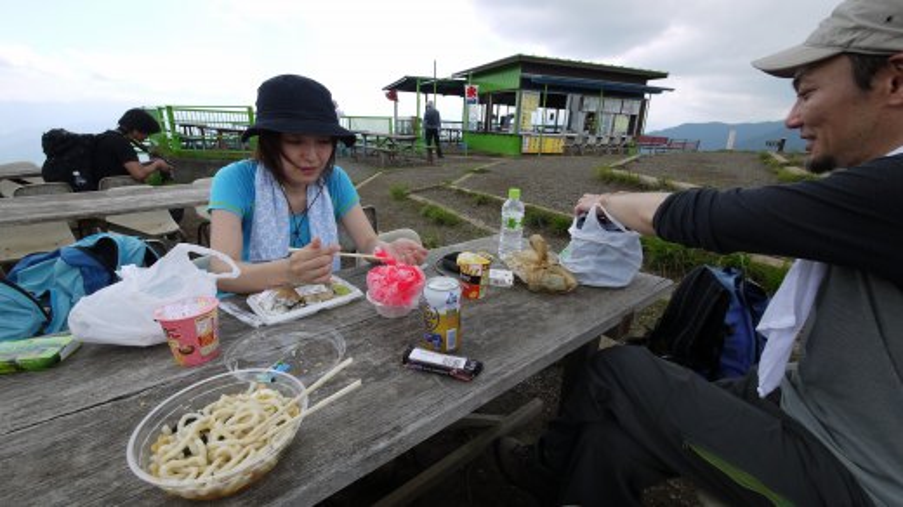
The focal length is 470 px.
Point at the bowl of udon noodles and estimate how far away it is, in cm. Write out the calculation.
Location: (217, 433)
Edge pixels: (134, 473), (304, 395)
Apparent span = √((304 - 134)² + (473 - 395)²) = 187 px
True span ≈ 18.4 cm
Depth = focal length × true span / apparent span = 470 × 18.4 / 187 = 46.2 cm
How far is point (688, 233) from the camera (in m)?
0.671
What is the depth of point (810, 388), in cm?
64.4
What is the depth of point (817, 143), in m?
0.657
